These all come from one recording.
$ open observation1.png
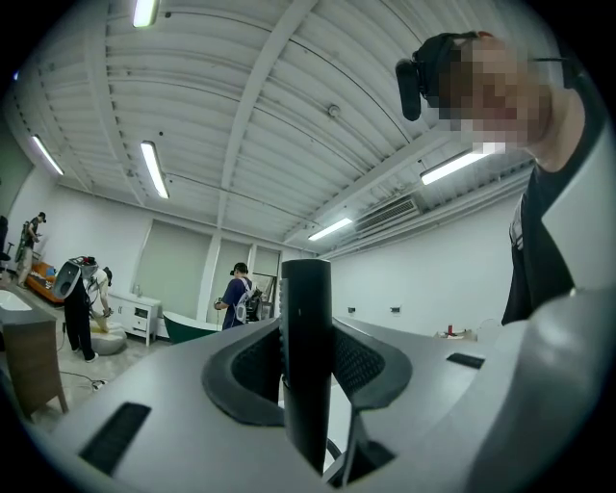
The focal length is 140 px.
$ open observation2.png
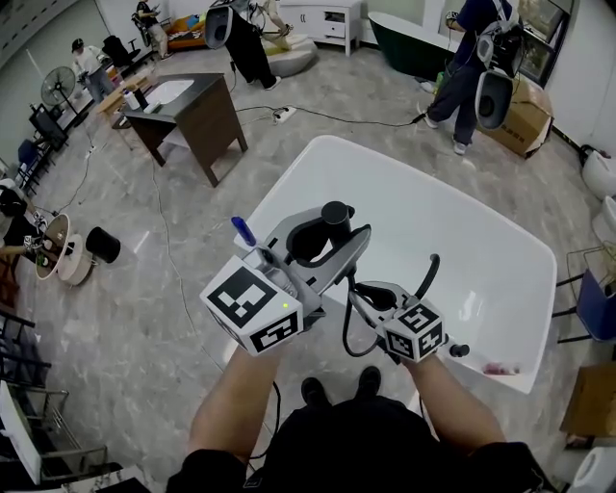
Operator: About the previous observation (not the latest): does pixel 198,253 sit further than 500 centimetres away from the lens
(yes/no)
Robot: No.
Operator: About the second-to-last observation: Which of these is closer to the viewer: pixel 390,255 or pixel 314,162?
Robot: Pixel 314,162.
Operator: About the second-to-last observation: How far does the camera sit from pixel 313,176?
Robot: 197 centimetres.
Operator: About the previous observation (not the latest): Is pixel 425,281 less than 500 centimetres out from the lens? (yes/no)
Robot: Yes.
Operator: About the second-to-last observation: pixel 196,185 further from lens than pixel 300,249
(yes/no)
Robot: No.
